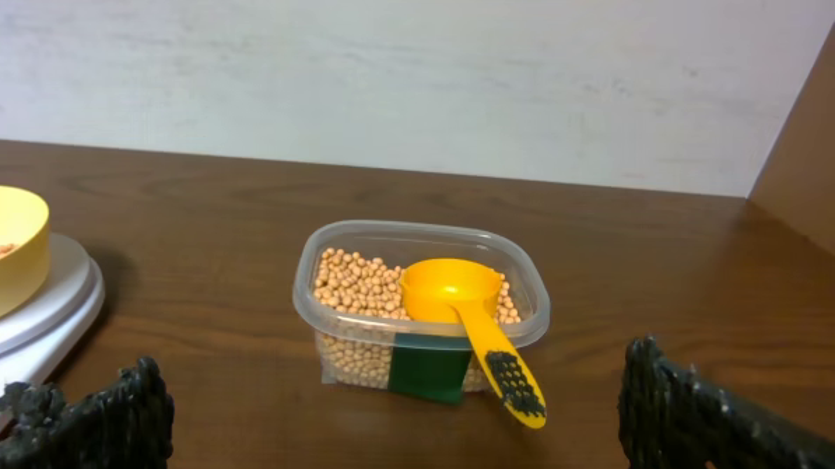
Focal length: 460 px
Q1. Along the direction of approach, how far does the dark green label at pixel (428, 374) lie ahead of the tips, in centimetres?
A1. ~14.7cm

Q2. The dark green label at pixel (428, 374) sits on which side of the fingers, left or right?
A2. right

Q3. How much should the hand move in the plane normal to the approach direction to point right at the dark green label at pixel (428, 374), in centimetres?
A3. 2.7cm right and 12.0cm down

